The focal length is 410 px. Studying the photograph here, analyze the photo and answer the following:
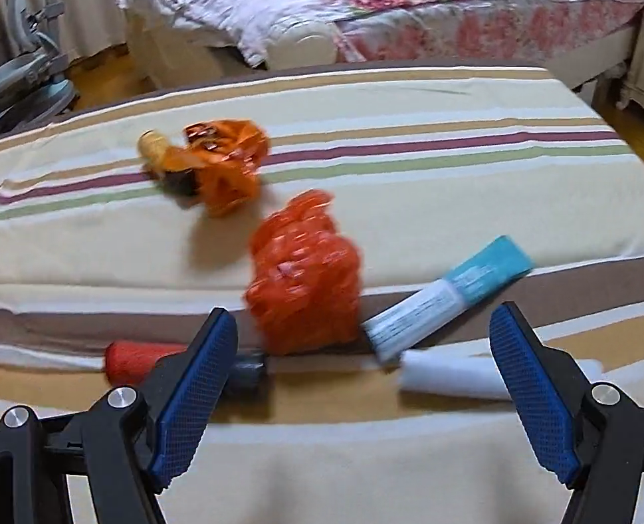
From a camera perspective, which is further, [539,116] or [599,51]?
[599,51]

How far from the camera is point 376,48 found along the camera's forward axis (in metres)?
0.550

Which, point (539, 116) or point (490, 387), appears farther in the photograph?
point (539, 116)

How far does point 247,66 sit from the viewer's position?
1.800 feet

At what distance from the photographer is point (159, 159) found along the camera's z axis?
249 millimetres

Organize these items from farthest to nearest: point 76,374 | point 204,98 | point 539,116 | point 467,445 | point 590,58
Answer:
point 590,58
point 204,98
point 539,116
point 76,374
point 467,445

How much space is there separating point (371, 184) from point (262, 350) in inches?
4.80

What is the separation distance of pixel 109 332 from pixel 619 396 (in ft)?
0.691

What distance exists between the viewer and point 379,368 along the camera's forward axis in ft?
0.552

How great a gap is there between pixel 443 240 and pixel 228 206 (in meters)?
0.122

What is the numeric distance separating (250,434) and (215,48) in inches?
26.77

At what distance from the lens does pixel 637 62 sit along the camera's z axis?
1177 mm

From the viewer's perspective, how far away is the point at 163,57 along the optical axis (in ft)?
4.148

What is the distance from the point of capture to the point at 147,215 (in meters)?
0.244

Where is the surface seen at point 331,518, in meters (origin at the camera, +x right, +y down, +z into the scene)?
(0.001, 0.096, 0.130)

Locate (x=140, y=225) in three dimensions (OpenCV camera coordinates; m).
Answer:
(-0.114, -0.020, 0.238)

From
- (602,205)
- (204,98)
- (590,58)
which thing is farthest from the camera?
(590,58)

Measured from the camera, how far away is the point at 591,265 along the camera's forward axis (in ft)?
0.604

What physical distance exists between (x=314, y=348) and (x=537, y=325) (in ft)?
0.334

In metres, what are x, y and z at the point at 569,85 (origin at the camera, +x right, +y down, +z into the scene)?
(0.780, -0.542, 1.026)

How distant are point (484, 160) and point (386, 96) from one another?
0.109m

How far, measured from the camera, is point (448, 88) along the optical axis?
0.314 metres
